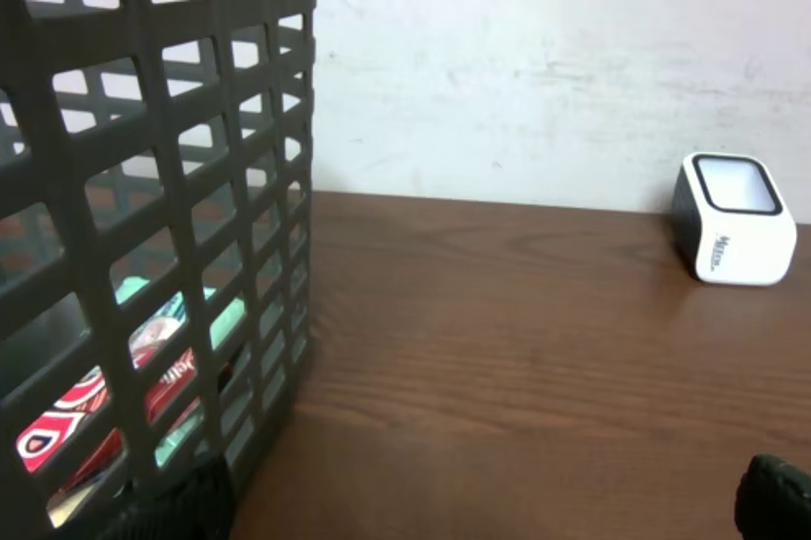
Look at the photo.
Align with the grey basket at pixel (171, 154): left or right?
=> Left
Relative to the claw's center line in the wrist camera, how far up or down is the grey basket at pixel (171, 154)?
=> Up by 0.042 metres
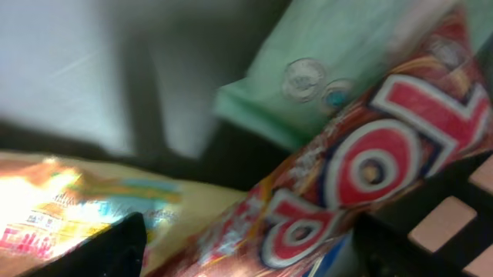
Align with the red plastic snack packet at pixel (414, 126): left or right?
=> Right
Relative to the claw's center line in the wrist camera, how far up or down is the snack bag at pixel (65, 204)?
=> Up by 0.009 metres
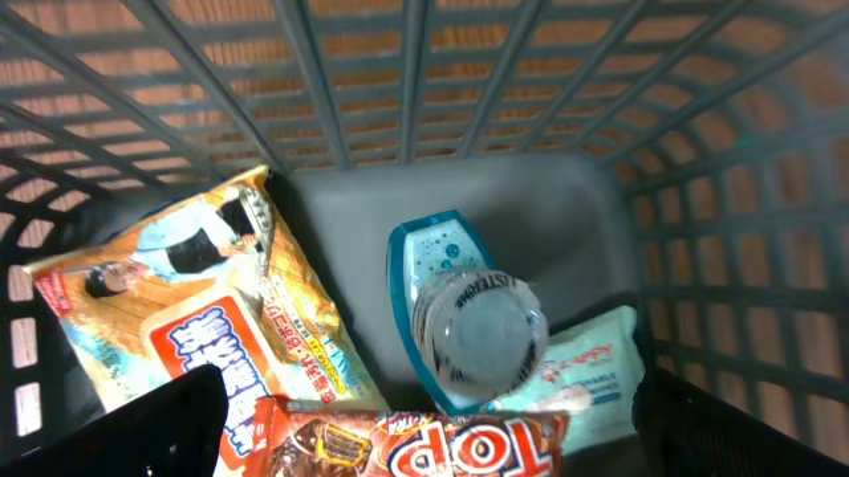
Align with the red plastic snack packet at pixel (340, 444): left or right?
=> Left
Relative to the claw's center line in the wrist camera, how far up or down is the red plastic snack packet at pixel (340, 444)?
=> Down by 0.116 metres
